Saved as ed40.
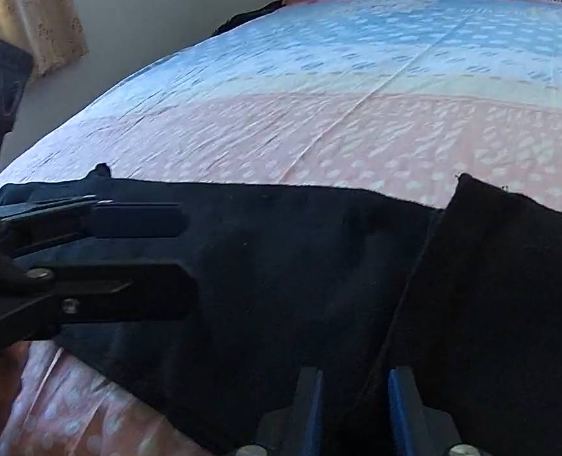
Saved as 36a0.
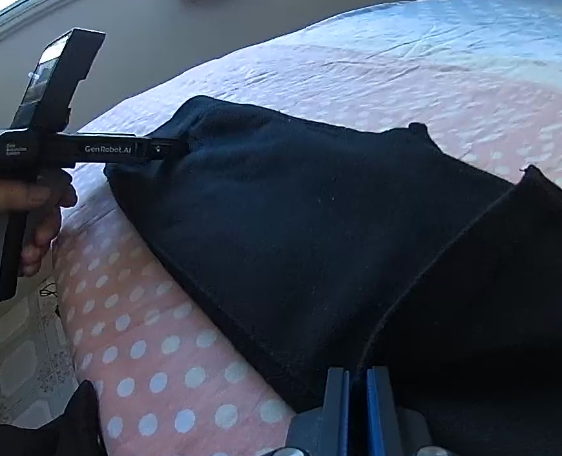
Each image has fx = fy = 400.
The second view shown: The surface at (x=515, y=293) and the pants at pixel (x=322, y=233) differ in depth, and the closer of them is the surface at (x=515, y=293).
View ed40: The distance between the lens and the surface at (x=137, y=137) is 501 mm.
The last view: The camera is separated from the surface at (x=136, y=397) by 159 mm.
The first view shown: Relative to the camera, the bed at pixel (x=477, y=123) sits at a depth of 299 mm.
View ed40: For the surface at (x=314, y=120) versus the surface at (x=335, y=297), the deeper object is the surface at (x=314, y=120).
